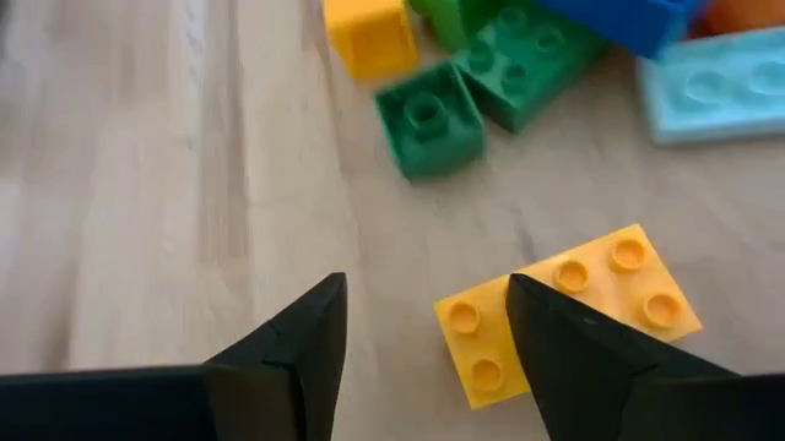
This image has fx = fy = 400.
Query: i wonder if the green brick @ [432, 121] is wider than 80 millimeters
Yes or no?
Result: no
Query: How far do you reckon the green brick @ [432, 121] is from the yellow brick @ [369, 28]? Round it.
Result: They're about 5 centimeters apart.
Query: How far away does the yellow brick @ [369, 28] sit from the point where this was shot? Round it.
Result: I'd estimate 15 centimeters.
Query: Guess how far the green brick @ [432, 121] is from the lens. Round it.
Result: About 14 centimeters from the camera.
